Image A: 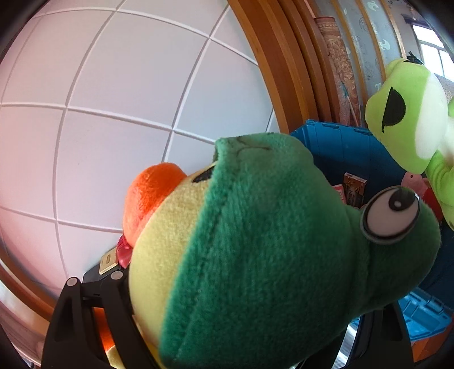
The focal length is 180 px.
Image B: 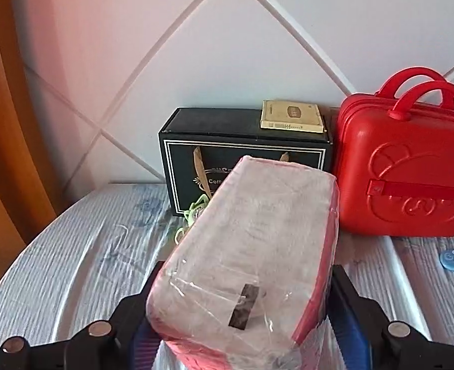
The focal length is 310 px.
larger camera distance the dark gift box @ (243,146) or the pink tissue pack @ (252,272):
The dark gift box
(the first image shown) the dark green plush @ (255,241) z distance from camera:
54 millimeters
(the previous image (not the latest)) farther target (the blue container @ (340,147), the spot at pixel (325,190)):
The blue container @ (340,147)
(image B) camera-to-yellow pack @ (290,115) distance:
500 millimeters
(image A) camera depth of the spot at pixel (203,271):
51 millimeters
